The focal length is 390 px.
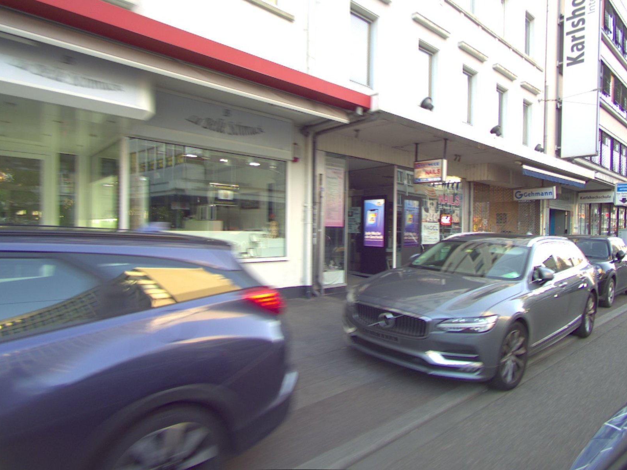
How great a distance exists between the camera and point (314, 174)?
7.82 metres

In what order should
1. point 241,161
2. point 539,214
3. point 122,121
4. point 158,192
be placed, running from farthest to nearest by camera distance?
point 539,214, point 158,192, point 241,161, point 122,121

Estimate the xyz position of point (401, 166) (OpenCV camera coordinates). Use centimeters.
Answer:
(232, -176, 1033)

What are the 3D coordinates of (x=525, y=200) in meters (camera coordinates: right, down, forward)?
(7.95, -1.26, 14.78)

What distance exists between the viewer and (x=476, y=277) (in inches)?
173

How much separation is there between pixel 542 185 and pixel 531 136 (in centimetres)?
357

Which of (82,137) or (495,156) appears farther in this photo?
(495,156)

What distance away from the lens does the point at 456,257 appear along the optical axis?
6.16m

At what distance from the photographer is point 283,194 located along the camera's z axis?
7.71 metres

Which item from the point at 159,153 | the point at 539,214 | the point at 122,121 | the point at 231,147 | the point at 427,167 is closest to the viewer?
the point at 122,121

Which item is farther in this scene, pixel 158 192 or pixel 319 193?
pixel 158 192

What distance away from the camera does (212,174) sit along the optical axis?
10.6 metres

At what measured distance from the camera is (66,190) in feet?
23.3

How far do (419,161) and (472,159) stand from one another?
3.52 meters

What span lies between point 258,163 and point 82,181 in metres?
3.35

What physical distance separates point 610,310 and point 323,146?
637 cm

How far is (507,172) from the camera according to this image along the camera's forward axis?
12.4 meters

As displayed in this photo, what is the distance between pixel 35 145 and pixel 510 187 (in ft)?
49.5

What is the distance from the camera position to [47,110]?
4465 millimetres

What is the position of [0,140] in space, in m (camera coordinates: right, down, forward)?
(-5.28, -1.53, 6.42)

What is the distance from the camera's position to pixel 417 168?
904 centimetres

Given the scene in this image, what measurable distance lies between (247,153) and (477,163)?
7.96 m

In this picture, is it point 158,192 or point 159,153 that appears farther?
point 158,192
